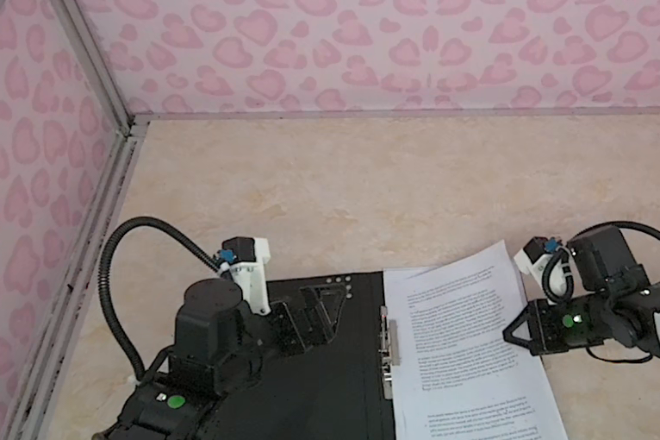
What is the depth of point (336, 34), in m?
1.134
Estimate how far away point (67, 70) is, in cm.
109.7
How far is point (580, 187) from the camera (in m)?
1.129
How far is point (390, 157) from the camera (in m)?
1.180
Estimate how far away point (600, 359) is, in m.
0.777
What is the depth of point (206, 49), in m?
1.154
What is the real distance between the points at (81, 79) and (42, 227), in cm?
27.4
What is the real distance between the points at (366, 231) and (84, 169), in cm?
52.8
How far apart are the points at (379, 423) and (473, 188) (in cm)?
43.2
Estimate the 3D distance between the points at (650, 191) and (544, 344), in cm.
46.8
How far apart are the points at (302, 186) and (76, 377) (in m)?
0.449
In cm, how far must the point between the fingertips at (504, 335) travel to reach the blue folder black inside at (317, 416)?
27.8
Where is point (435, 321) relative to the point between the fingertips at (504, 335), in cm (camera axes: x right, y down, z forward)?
-9.1, -0.3, 6.7
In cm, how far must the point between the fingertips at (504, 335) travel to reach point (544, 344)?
11.3
